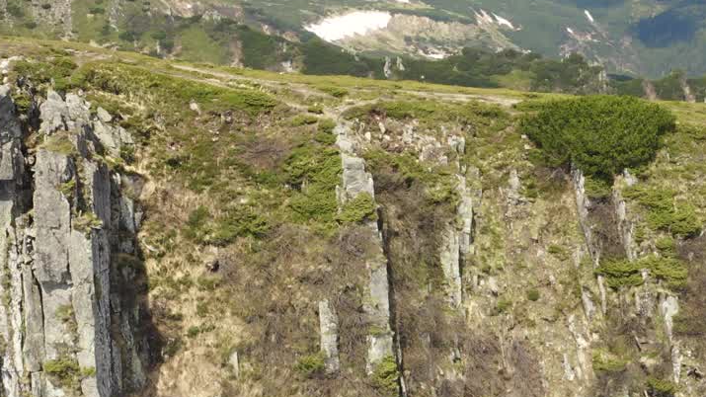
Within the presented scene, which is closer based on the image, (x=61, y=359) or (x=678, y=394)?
(x=61, y=359)

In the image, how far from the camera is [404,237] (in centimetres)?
5752

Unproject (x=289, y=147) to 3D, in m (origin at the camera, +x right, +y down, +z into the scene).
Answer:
(-5.41, -4.39, 57.08)

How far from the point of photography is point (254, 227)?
5310cm

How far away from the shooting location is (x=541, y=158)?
6238 centimetres

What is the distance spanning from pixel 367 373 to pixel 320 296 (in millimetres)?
6652

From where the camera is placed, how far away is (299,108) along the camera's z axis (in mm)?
61775

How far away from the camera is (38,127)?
49.6 metres

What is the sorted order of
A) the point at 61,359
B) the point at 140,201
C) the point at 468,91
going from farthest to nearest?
1. the point at 468,91
2. the point at 140,201
3. the point at 61,359

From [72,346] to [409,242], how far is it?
27310 mm

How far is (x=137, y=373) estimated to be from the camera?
158 ft

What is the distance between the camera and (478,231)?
59.7m

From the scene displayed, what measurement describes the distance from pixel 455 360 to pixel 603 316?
1305 centimetres

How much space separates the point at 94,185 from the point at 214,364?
15696 mm

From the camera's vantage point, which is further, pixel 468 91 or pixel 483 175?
pixel 468 91

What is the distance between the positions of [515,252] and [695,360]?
623 inches

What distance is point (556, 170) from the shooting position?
2447 inches

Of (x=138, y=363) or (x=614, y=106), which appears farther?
(x=614, y=106)

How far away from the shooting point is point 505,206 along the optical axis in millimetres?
61031

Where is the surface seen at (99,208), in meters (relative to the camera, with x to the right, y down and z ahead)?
(-17.95, 0.69, 47.26)

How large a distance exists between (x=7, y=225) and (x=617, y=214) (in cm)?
4832

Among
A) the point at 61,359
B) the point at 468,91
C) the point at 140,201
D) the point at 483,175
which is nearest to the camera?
the point at 61,359

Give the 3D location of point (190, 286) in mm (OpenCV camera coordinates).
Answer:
(-12376, 6640, 51289)
